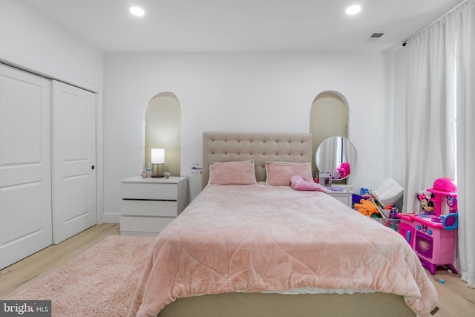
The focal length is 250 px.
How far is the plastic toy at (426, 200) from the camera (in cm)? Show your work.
Edges: (425, 189), (427, 214)
Physical size ≈ 26.9 cm
Size in pixels = √((427 - 425)² + (214 - 189)²) = 25 px
Depth = focal length × physical size / size in pixels = 250 × 26.9 / 25 = 269.0 cm
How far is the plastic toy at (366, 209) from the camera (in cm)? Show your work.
Edges: (355, 203), (377, 213)
Physical size ≈ 31.4 cm
Size in pixels = √((377 - 355)² + (213 - 203)²) = 24 px
Depth = focal length × physical size / size in pixels = 250 × 31.4 / 24 = 327.1 cm
